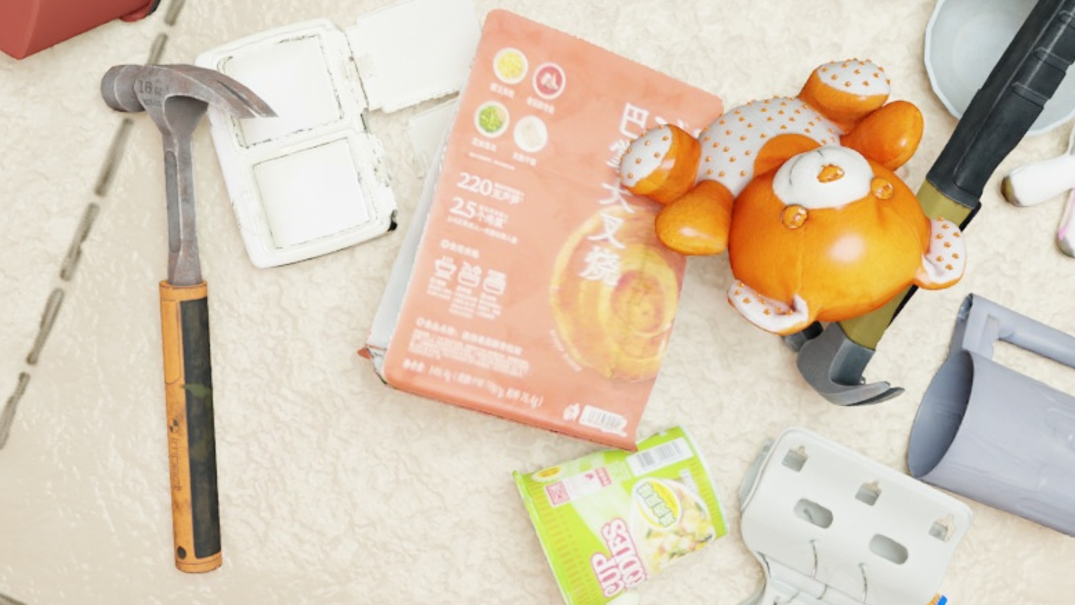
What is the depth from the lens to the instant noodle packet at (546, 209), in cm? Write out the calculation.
Edges: (624, 57), (490, 416)
Actual size parallel to the image plane: about 22.3 cm
Size in the image = sqrt((624 - 490)^2 + (416 - 57)^2) = 383 px
Focal length: about 1270 px
Distance = focal length * actual size / size in the image = 1270 * 22.3 / 383 = 73.9 cm
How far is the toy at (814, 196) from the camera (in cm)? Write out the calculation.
Edges: (654, 225), (921, 133)
Actual size parallel to the image plane: about 15.2 cm
Size in the image = sqrt((921 - 654)^2 + (225 - 133)^2) = 282 px
Distance = focal length * actual size / size in the image = 1270 * 15.2 / 282 = 68.5 cm
